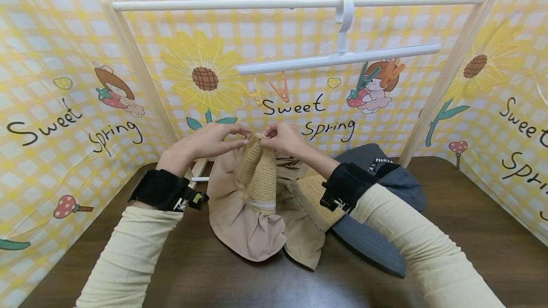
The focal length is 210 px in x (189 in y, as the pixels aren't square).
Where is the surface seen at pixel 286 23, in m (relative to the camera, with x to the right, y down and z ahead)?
(0.007, -0.270, 0.386)

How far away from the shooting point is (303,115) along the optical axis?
553 millimetres

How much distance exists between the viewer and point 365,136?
2.074ft

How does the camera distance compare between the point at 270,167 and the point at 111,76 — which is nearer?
the point at 270,167

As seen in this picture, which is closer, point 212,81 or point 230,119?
point 212,81

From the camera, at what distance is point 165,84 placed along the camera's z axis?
477 millimetres

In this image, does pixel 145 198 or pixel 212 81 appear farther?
pixel 212 81

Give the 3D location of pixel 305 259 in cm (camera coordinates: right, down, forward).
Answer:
(4.5, 22.7, 40.2)

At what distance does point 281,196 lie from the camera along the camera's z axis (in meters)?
0.512

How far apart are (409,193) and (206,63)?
0.561 meters

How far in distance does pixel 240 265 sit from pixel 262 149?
10.12 inches

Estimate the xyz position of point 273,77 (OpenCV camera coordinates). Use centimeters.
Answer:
(-1.9, -18.7, 45.8)

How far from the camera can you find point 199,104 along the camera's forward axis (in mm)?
506

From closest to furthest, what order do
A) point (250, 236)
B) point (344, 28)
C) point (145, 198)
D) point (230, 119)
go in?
point (145, 198)
point (344, 28)
point (250, 236)
point (230, 119)

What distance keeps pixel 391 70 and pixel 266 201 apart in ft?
1.231

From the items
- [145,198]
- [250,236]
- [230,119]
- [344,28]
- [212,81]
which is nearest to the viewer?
[145,198]

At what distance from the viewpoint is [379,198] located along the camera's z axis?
27.6 centimetres

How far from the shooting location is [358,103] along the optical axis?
0.558 meters

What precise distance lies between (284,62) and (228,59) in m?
0.134

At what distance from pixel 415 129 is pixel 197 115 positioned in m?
0.538

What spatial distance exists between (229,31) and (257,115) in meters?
0.209

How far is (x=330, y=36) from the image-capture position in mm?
423

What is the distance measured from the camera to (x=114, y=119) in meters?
0.569
